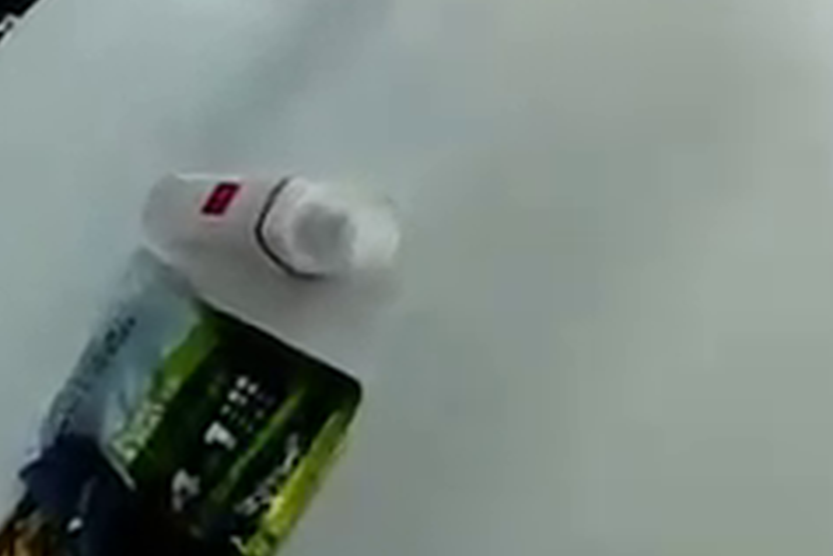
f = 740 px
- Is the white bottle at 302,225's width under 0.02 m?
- Nope
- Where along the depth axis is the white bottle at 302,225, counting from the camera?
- Approximately 0.236 m
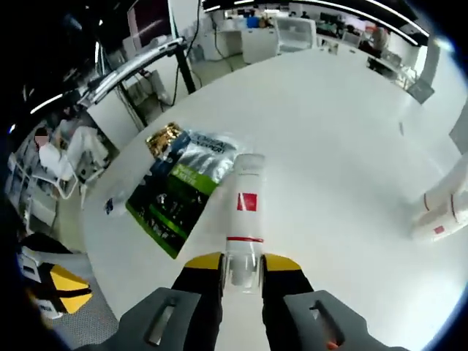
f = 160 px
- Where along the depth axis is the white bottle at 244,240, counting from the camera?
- Approximately 0.102 m
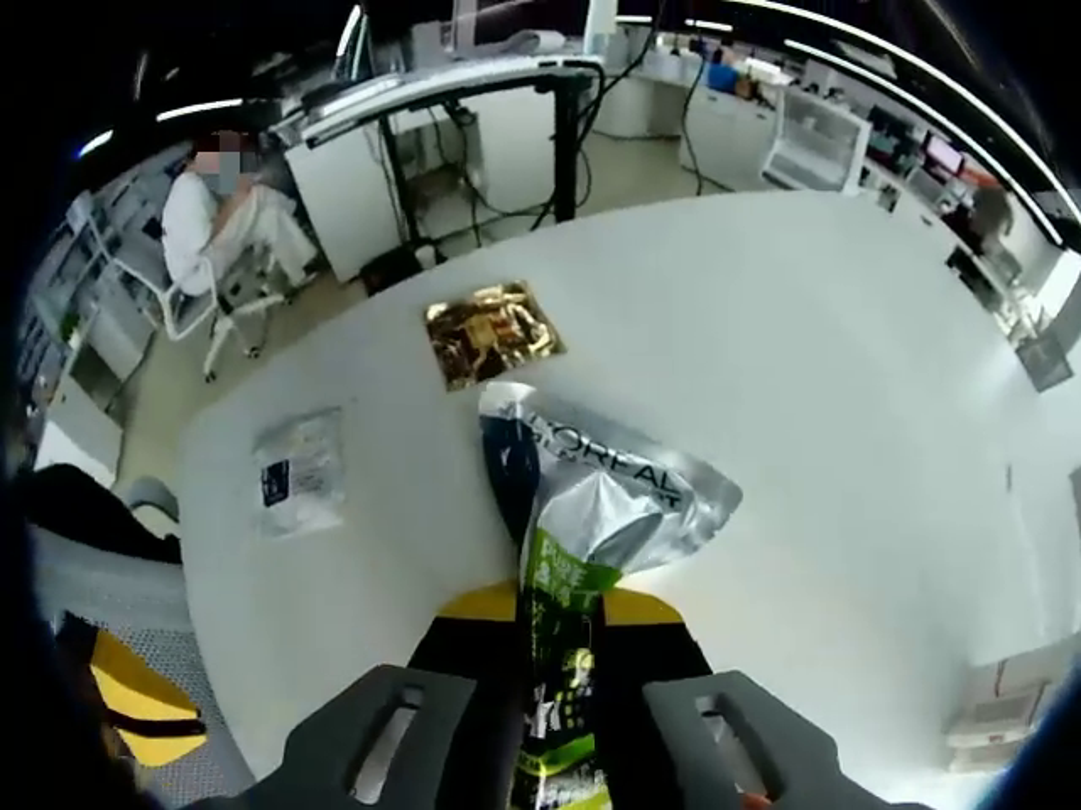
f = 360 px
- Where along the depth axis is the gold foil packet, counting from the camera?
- Approximately 0.182 m
